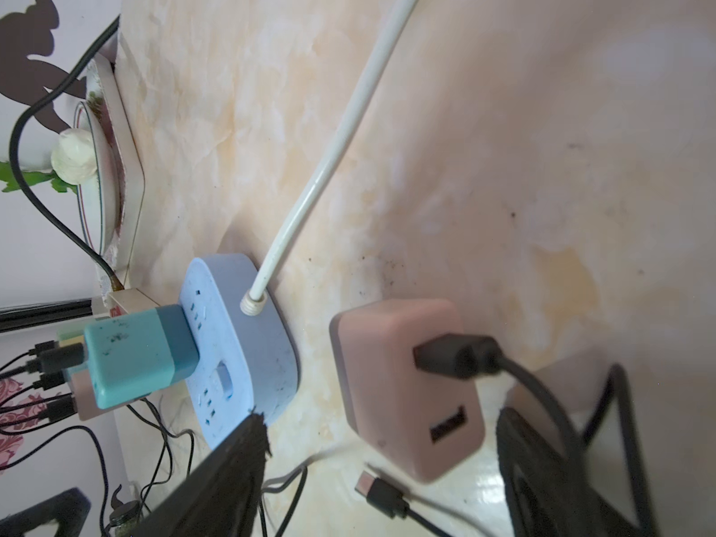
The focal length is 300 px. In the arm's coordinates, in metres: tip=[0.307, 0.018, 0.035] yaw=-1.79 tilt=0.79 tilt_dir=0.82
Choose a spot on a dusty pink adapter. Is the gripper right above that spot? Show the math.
Dusty pink adapter: pixel (411, 411)
Spot straight below the gripper: (383, 430)
Gap right in the image ≈ 0.016 m
Gap up in the image ≈ 0.016 m
Image right, in the arm's axes = (cos(yaw), sin(yaw)) = (cos(-1.79), sin(-1.79)) = (-0.217, -0.976)
Image up, in the arm's axes = (-sin(yaw), cos(yaw)) = (0.976, -0.217)
Move = gap right * image right + gap up * image up = 0.016 * (-0.217, -0.976) + 0.016 * (0.976, -0.217) = (0.012, -0.019) m
Goal = tip + move = (0.307, 0.018) + (0.012, -0.019) = (0.319, -0.001) m
Distance to move = sqrt(0.012^2 + (-0.019)^2) = 0.022 m
Lined up (within 0.02 m)? 0.022 >= 0.02, so no
